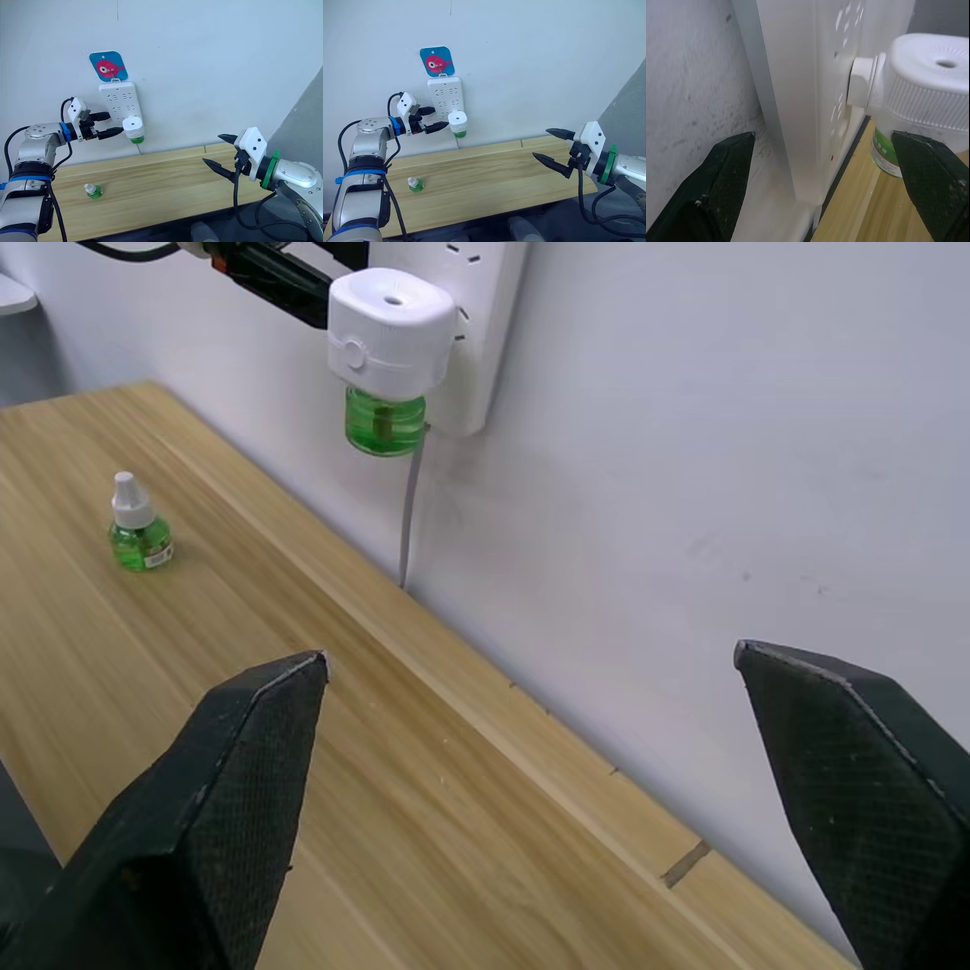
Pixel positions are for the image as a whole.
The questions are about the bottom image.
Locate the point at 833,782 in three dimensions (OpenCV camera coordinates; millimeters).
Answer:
(44, 23, 75)

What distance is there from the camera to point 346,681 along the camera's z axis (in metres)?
0.429

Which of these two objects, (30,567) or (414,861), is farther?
(30,567)

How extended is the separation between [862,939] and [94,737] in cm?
42.4

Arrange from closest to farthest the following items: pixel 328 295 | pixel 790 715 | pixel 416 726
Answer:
pixel 790 715 < pixel 328 295 < pixel 416 726

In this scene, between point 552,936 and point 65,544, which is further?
point 65,544

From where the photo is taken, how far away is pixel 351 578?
0.501 meters

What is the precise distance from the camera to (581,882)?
33.9 centimetres

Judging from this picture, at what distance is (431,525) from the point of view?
1.630ft

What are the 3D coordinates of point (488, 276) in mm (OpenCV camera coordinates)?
(2, -157, 280)

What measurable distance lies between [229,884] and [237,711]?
20 mm

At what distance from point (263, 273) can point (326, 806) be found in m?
0.294

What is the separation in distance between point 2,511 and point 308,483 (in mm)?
259

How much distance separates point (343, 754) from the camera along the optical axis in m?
0.386

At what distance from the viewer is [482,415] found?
35.2 cm

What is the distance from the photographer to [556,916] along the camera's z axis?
32.1 cm

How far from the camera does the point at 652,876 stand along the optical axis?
0.350 m
